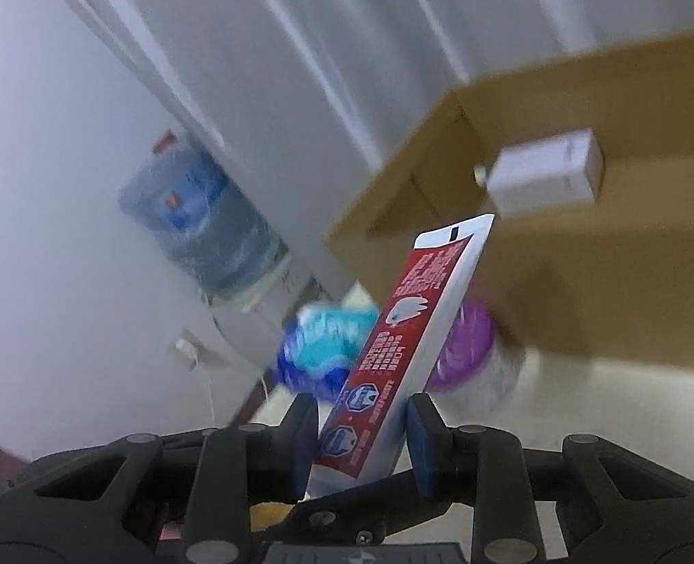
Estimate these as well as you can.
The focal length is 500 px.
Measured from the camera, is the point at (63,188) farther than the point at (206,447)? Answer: yes
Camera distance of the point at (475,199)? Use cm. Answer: about 50.6 cm
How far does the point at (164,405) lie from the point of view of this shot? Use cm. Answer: about 134.8 cm
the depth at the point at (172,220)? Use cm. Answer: about 116.2 cm
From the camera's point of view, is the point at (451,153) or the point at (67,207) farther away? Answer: the point at (67,207)
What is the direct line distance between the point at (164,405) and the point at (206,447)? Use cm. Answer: about 139.5 cm
